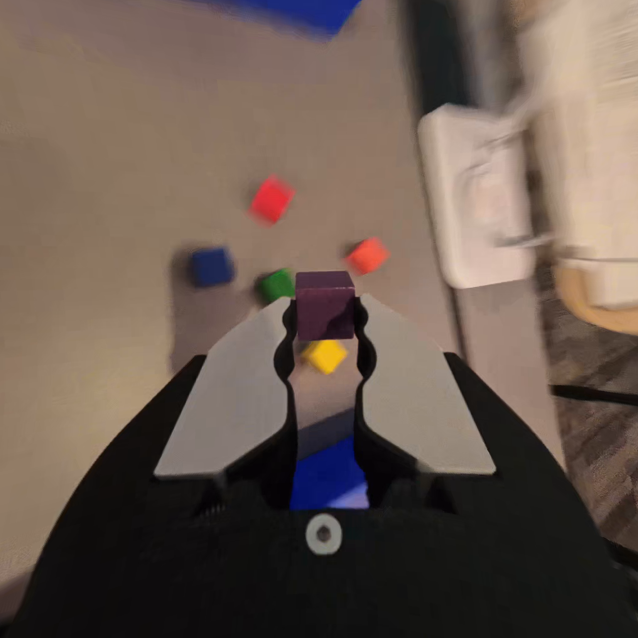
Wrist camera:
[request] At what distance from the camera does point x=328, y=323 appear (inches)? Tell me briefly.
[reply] Point x=328, y=323 sits 5.3 in from the camera.
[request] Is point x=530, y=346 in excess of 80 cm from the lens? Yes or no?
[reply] no
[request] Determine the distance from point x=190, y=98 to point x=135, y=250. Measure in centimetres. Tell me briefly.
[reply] The distance of point x=190, y=98 from point x=135, y=250 is about 13.7 cm.
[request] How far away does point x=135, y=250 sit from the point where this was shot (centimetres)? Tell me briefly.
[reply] Looking through the camera, point x=135, y=250 is about 24.0 cm away.
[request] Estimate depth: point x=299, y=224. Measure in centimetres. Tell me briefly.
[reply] Point x=299, y=224 lies at roughly 29.9 cm from the camera.
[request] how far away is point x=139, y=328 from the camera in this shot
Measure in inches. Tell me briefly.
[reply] Relative to the camera, point x=139, y=328 sits at a depth of 9.4 in.
